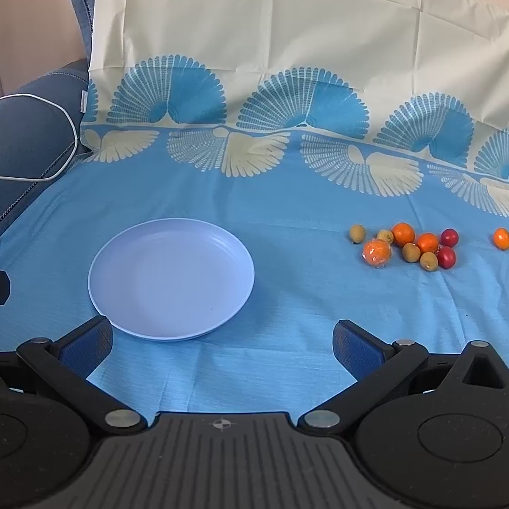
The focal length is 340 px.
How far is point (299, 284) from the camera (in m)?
0.400
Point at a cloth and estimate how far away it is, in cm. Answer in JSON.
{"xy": [272, 209], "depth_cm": 51.3}
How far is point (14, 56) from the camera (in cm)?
80.0
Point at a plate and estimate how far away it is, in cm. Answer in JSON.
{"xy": [171, 279], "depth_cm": 40.0}
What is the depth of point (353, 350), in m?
0.110
